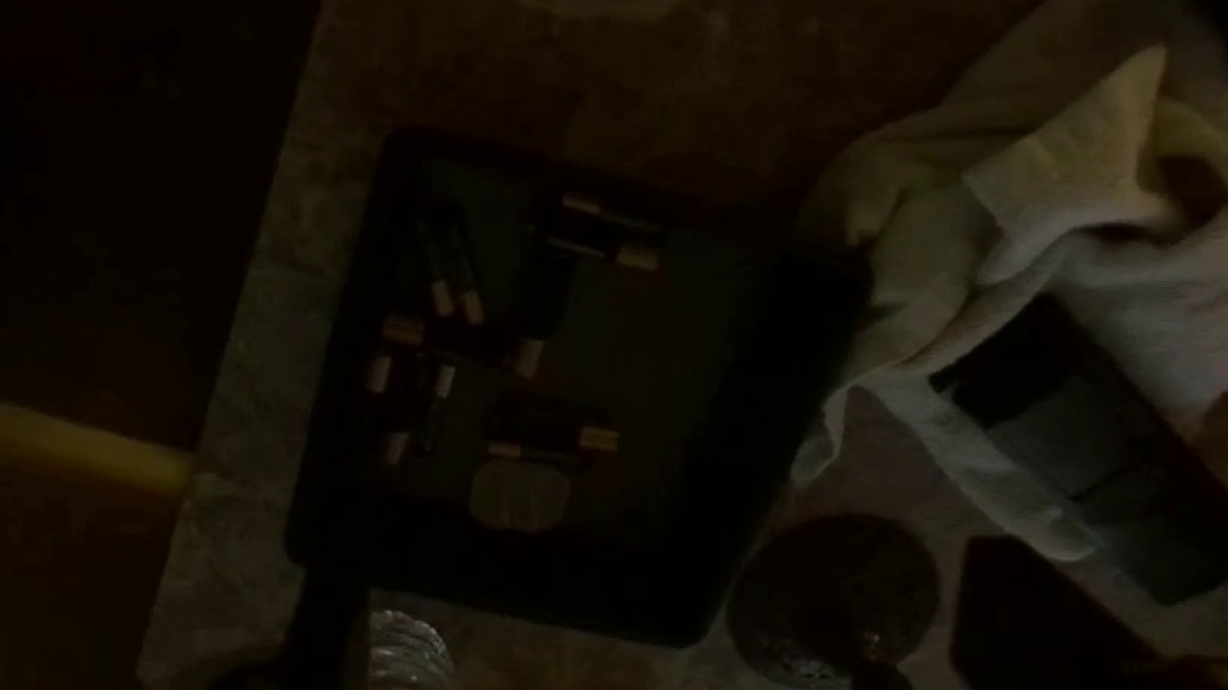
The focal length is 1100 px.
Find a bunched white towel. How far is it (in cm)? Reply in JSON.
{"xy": [1117, 281], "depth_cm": 36.1}
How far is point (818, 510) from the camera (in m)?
0.47
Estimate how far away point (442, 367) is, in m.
0.42
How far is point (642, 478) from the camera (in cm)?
45.9
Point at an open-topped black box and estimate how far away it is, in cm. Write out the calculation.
Pixel: (675, 352)
Endpoints: (330, 337), (788, 468)
Size in the image = √((788 − 330)² + (468 − 337)²) = 476 px
Physical size ≈ 17.6 cm
Depth = focal length × physical size ÷ size in the image = 1100 × 17.6 ÷ 476 = 40.7 cm
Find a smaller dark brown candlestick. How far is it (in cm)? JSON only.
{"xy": [830, 599], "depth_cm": 47.9}
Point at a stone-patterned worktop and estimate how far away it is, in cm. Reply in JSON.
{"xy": [531, 50], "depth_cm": 38.5}
